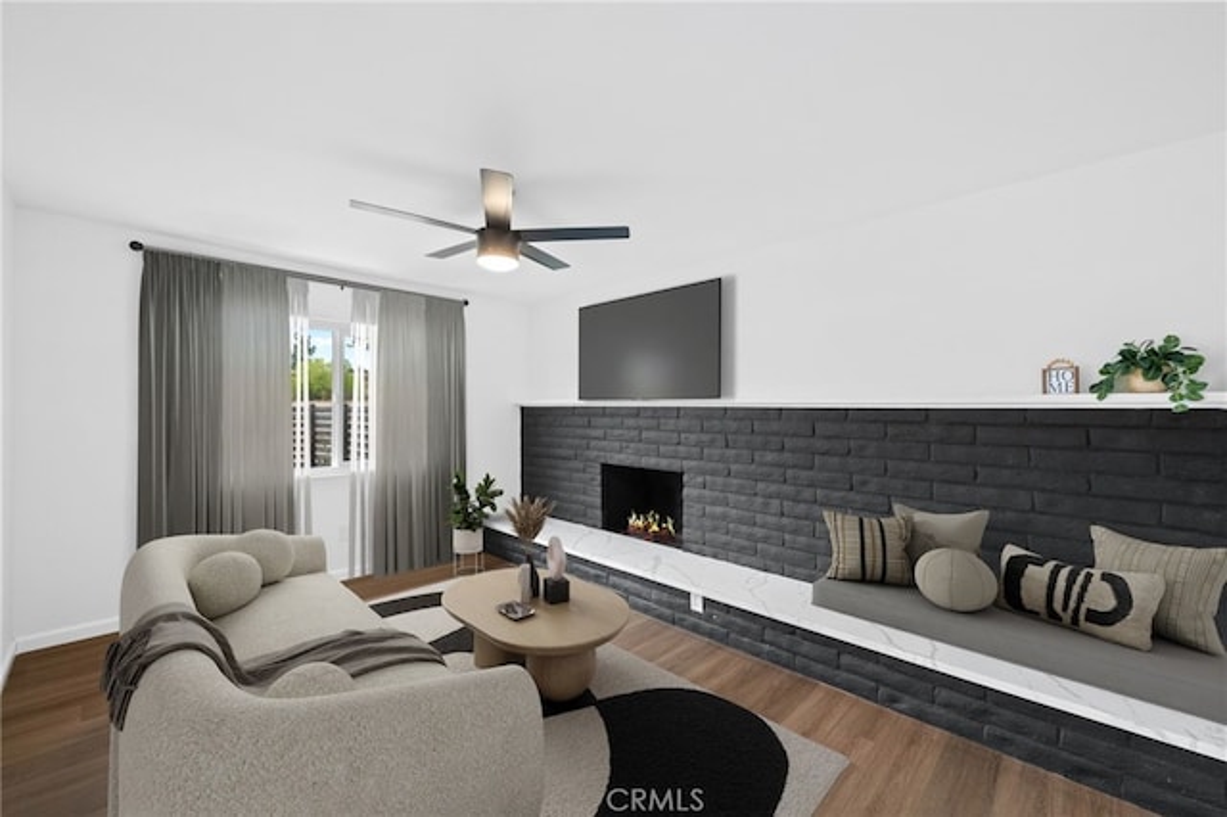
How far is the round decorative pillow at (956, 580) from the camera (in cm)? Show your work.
Edges: (914, 580), (997, 580)
Physical span ≈ 37.0 cm
Span in pixels = 997 - 914 = 83 px
Focal length ≈ 510 px
Depth = focal length · physical span / span in pixels = 510 · 37.0 / 83 = 227.3 cm
